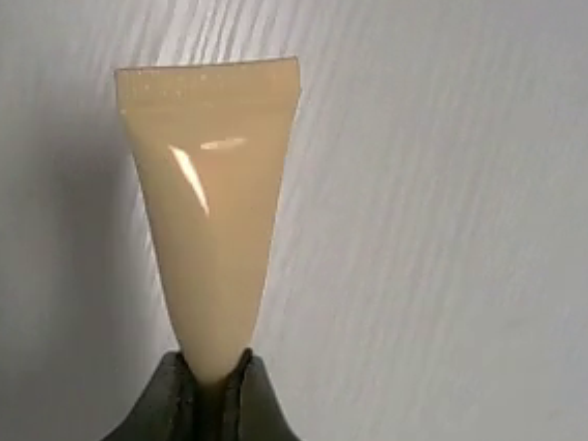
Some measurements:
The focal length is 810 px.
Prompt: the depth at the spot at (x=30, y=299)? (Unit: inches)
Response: Roughly 7.7 in

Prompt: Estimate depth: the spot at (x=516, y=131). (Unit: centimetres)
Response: Roughly 23.2 cm

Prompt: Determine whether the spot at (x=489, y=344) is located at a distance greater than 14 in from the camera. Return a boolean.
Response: False

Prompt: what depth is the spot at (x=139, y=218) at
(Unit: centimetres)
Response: Roughly 20.3 cm

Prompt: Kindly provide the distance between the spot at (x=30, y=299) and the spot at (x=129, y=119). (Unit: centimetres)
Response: Roughly 9.4 cm

